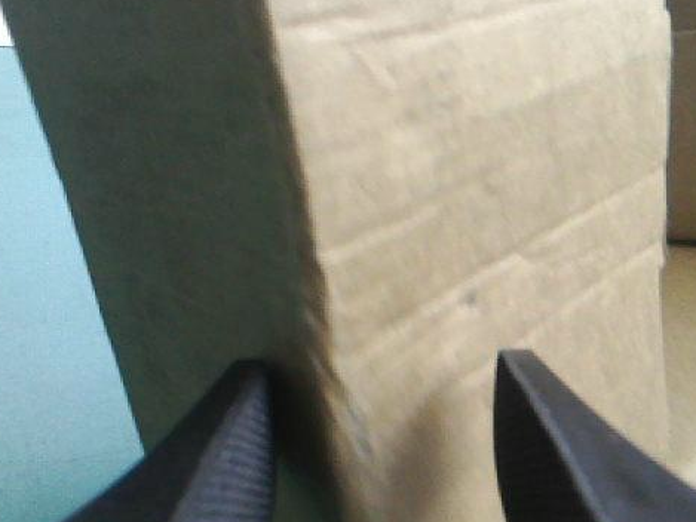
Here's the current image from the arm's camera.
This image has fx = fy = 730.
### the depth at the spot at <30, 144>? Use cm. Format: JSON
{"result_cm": 53.7}

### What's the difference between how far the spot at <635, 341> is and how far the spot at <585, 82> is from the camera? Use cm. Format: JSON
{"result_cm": 3.3}

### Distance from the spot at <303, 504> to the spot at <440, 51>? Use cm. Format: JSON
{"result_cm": 7.8}

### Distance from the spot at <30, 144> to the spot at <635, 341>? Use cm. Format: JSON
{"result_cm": 47.4}

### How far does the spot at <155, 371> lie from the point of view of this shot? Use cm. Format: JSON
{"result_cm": 15.7}

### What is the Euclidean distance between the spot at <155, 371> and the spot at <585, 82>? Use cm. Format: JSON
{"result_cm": 11.0}

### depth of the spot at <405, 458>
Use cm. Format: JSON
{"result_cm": 12.2}

